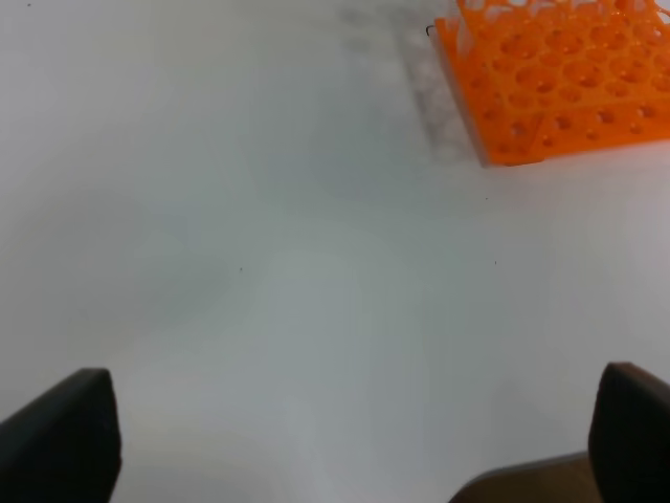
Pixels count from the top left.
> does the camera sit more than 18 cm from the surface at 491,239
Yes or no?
Yes
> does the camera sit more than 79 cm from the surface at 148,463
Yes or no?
No
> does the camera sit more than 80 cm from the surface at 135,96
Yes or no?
No
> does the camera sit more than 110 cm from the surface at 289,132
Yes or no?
No
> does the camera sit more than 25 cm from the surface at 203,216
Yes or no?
Yes
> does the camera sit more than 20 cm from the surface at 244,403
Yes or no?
Yes
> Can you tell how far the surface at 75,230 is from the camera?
About 42.6 cm
